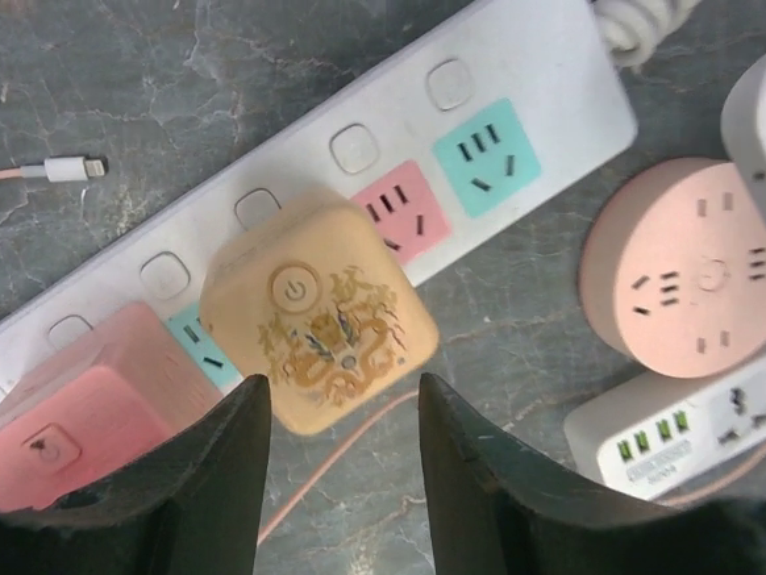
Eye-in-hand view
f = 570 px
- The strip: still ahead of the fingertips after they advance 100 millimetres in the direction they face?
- yes
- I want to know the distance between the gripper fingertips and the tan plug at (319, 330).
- The gap from the gripper tips to the tan plug at (319, 330) is around 22 millimetres.
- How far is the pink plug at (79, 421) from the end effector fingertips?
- The distance separating the pink plug at (79, 421) from the fingertips is 76 millimetres.
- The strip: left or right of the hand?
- With respect to the fingers, the strip is located on the right.
